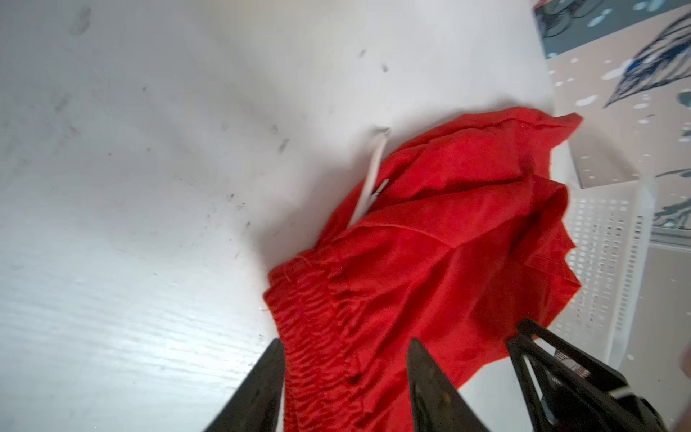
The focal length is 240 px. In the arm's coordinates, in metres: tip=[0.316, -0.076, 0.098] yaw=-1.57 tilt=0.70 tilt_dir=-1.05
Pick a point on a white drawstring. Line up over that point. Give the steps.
White drawstring: pixel (367, 187)
Spot straight below the gripper: (280, 291)
Offset right in the picture ≈ 0.068 m
Offset up in the picture ≈ 0.055 m
Picture right, in the arm's axes = (cos(yaw), sin(yaw)) = (cos(-1.57), sin(-1.57)) = (0.001, -1.000)
Picture up, in the arm's axes = (-sin(yaw), cos(yaw)) = (1.000, 0.001)
Move = offset right × picture right + offset up × picture up = 0.068 × (0.001, -1.000) + 0.055 × (1.000, 0.001) = (0.055, -0.068) m
New position = tip + move = (0.316, -0.076) + (0.055, -0.068) = (0.371, -0.144) m
Distance to move = √(0.055² + (-0.068)²) = 0.087 m
Lined up to begin with (within 0.02 m)? 0.087 ≥ 0.02, so no
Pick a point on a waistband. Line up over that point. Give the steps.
Waistband: pixel (310, 310)
Spot straight below the gripper: (280, 291)
Offset right in the picture ≈ 0.015 m
Offset up in the picture ≈ -0.013 m
Picture right, in the arm's axes = (cos(yaw), sin(yaw)) = (cos(-1.57), sin(-1.57)) = (0.001, -1.000)
Picture up, in the arm's axes = (-sin(yaw), cos(yaw)) = (1.000, 0.001)
Move = offset right × picture right + offset up × picture up = 0.015 × (0.001, -1.000) + (-0.013) × (1.000, 0.001) = (-0.013, -0.015) m
New position = tip + move = (0.316, -0.076) + (-0.013, -0.015) = (0.303, -0.091) m
Distance to move = √((-0.013)² + (-0.015)²) = 0.01985 m
Lined up to begin with (within 0.02 m)? 0.01985 < 0.02, so yes
